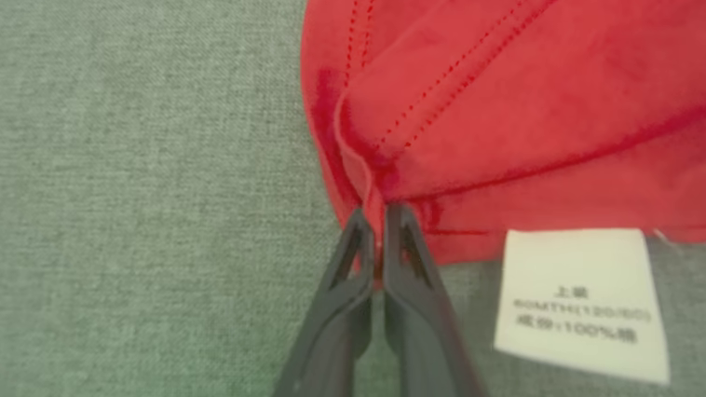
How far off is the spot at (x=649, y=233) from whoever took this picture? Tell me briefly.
Looks like 10.2 cm.

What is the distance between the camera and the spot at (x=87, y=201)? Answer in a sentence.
It's 11.3 cm away.

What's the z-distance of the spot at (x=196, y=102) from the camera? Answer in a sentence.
The camera is 12.1 cm from the spot at (x=196, y=102).

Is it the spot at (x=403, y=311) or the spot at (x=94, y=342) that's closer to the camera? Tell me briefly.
The spot at (x=403, y=311), it seems.

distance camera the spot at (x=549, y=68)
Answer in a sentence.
That's 11.4 cm.

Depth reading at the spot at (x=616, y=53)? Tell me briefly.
Looks like 11.4 cm.

